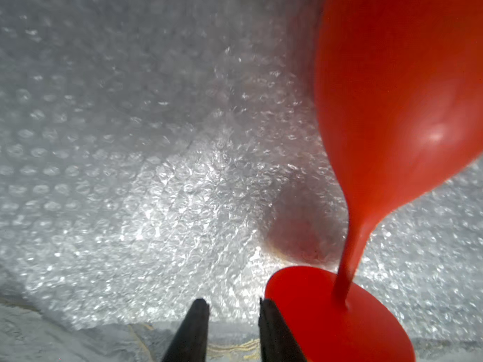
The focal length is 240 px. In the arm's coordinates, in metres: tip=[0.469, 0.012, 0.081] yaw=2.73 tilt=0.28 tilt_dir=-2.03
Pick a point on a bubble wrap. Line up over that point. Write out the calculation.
Bubble wrap: pixel (141, 177)
Spot straight below the gripper: (234, 242)
Gap right in the image ≈ -0.061 m
Gap up in the image ≈ 0.042 m
Image right, in the arm's axes = (cos(yaw), sin(yaw)) = (cos(2.73), sin(2.73)) = (-0.916, 0.400)
Image up, in the arm's axes = (-sin(yaw), cos(yaw)) = (-0.400, -0.916)
Move = gap right · image right + gap up · image up = -0.061 · (-0.916, 0.400) + 0.042 · (-0.400, -0.916) = (0.039, -0.063) m
New position = tip + move = (0.469, 0.012) + (0.039, -0.063) = (0.508, -0.051) m
Length of the move = √(0.039² + (-0.063)²) = 0.074 m
Lined up to begin with (within 0.02 m)? 0.074 ≥ 0.02, so no
